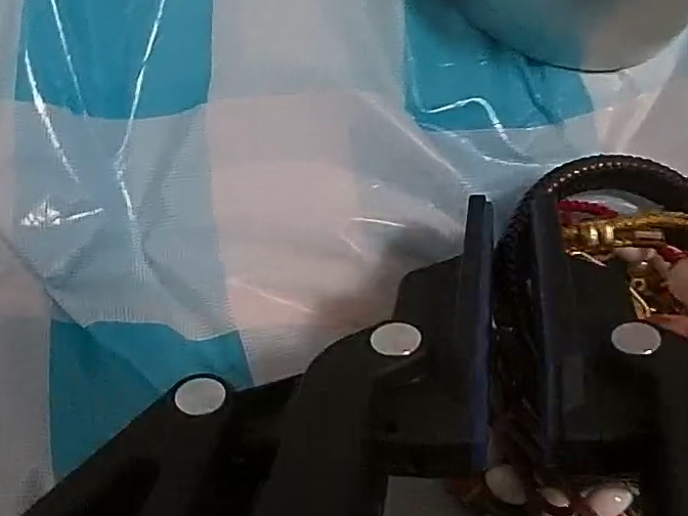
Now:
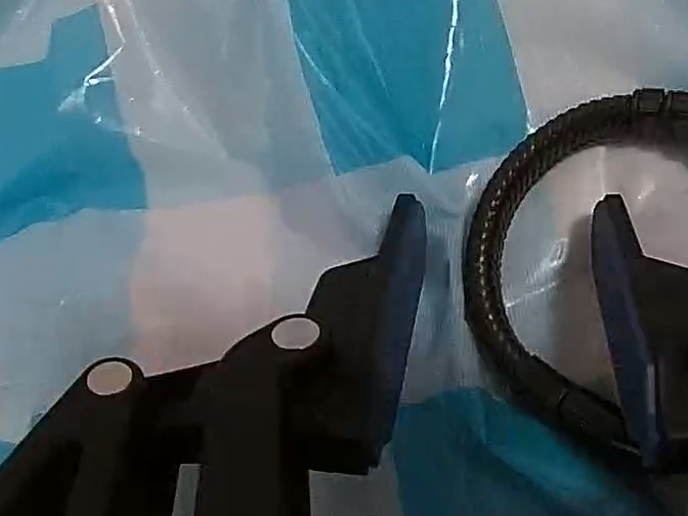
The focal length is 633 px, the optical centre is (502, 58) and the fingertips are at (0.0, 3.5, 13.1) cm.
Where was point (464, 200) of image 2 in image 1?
[148, 149]
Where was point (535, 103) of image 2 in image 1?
[221, 74]
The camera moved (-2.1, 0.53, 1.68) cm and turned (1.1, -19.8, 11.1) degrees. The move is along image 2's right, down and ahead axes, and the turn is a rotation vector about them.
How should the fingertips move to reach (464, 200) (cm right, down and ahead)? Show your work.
Match in image 1: (148, 149)
Lens distortion: too large to triangulate
Depth ≈ 12.9 cm
Right of the camera = (x − centre x) × depth ÷ focal length = (464 − 502) × 12.9 ÷ 633 = -0.8 cm
Down from the camera = (y − centre y) × depth ÷ focal length = (200 − 58) × 12.9 ÷ 633 = 2.9 cm
Offset = (right, down, depth) − fingertips = (-0.8, 2.9, 12.9) − (0.0, 3.5, 13.1) = (-0.8, -0.6, -0.2) cm
Between the fingers? yes
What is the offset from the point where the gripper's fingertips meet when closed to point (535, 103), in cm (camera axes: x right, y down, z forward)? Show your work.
Match in image 1: (221, 74)
Lens distortion: too large to triangulate
Depth ≈ 14.0 cm
Right of the camera = (x − centre x) × depth ÷ focal length = (535 − 502) × 14.0 ÷ 633 = 0.7 cm
Down from the camera = (y − centre y) × depth ÷ focal length = (103 − 58) × 14.0 ÷ 633 = 1.0 cm
Offset = (right, down, depth) − fingertips = (0.7, 1.0, 14.0) − (0.0, 3.5, 13.1) = (0.7, -2.5, 0.9) cm
Between the fingers? no
